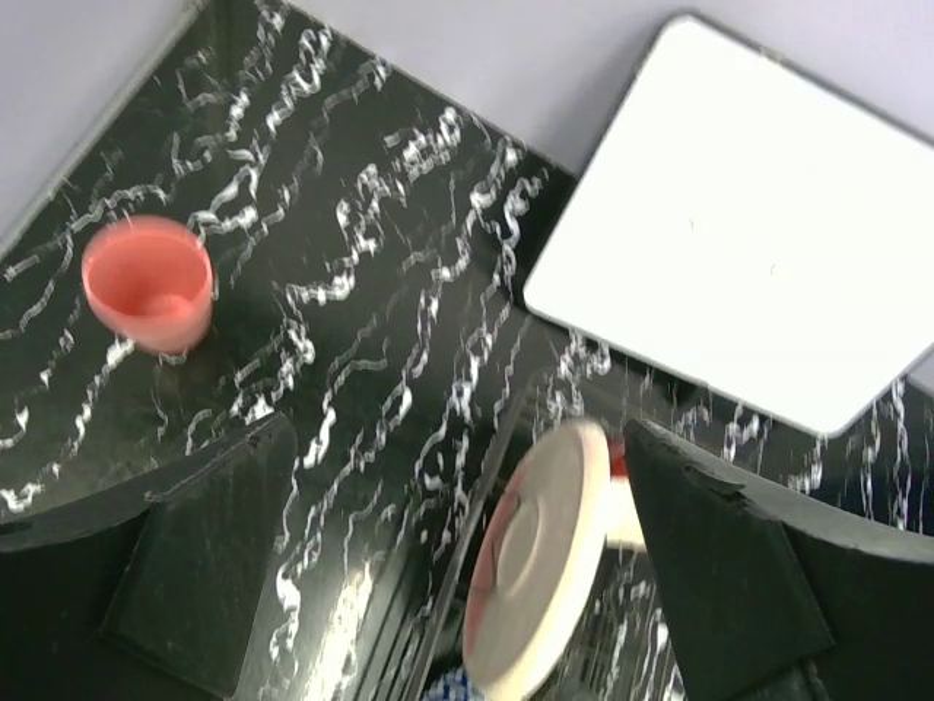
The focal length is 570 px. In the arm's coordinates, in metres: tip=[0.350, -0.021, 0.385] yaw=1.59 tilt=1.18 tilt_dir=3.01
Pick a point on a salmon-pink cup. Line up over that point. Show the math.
Salmon-pink cup: pixel (148, 276)
Going straight down, the gripper lands at: (310, 492)
Error right in the image ≈ -0.141 m
Error up in the image ≈ 0.156 m
Image right, in the arm's axes = (cos(yaw), sin(yaw)) = (cos(1.59), sin(1.59)) = (-0.019, 1.000)
Image up, in the arm's axes = (-sin(yaw), cos(yaw)) = (-1.000, -0.019)
Move = error right × image right + error up × image up = -0.141 × (-0.019, 1.000) + 0.156 × (-1.000, -0.019) = (-0.153, -0.144) m
Goal = tip + move = (0.350, -0.021) + (-0.153, -0.144) = (0.197, -0.165) m
Distance to move = √((-0.153)² + (-0.144)²) = 0.210 m
Lined up before the move (within 0.02 m)? 0.210 ≥ 0.02, so no
